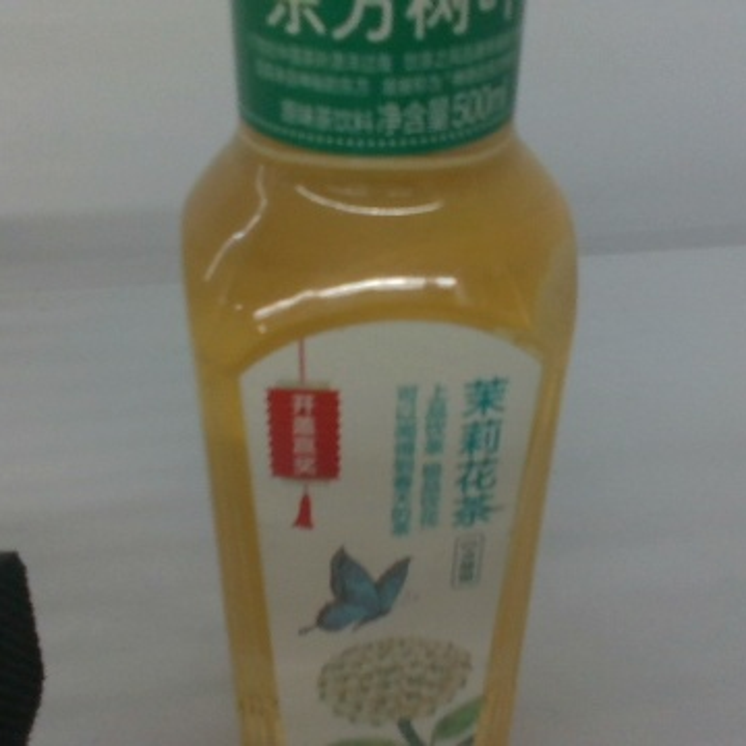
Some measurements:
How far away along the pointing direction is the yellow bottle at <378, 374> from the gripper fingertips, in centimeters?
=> 2.0 cm
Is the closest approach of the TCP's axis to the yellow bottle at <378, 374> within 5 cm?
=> yep
